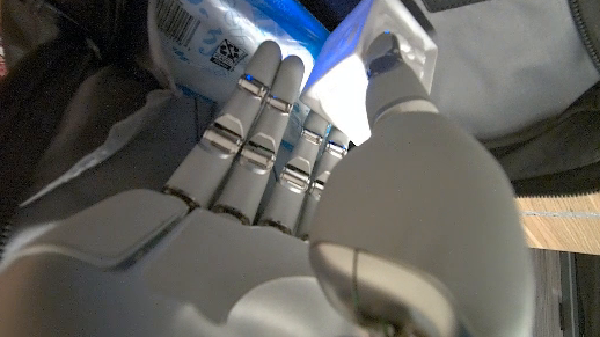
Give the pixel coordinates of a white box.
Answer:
(337, 83)

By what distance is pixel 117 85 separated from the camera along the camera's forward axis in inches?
5.66

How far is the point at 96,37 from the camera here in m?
0.142

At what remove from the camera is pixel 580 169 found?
0.437ft

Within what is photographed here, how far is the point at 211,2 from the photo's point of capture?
0.164 metres

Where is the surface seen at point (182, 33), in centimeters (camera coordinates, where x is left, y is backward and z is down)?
(8.1, -18.0, -8.7)

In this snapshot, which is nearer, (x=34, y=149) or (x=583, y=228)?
(x=34, y=149)

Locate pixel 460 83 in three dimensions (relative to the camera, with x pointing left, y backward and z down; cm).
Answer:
(-10.4, -16.3, -5.0)

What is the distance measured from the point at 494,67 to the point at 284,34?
5.21 inches

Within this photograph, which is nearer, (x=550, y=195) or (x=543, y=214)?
(x=550, y=195)

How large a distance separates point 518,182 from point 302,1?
17.9 cm

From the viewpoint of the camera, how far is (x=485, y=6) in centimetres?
11.8

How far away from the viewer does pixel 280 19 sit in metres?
0.173

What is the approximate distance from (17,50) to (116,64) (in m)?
0.107

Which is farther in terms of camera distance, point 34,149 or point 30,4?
point 30,4

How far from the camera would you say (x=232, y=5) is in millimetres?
165

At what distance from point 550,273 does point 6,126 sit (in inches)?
76.63

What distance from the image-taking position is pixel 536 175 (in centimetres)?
15.2
